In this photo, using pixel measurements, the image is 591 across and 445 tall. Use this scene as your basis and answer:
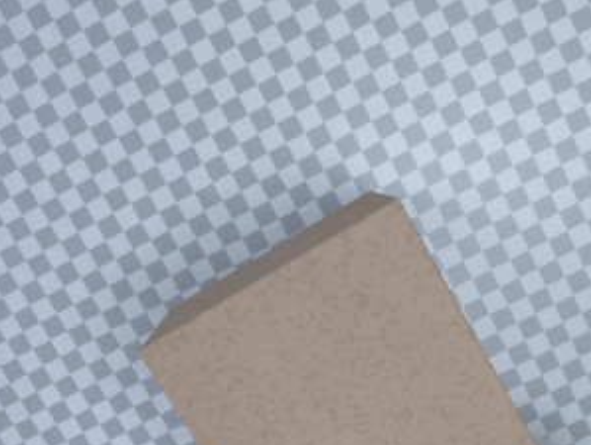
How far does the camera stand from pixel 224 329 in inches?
10.94

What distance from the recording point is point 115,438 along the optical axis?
1.224 feet

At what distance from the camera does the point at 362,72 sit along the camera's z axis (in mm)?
363

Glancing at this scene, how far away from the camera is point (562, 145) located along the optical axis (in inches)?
14.46

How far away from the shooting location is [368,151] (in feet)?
1.200

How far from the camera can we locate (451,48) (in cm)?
36.3

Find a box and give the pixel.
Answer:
[338,388]

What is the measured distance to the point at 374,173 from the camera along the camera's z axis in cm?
36.6
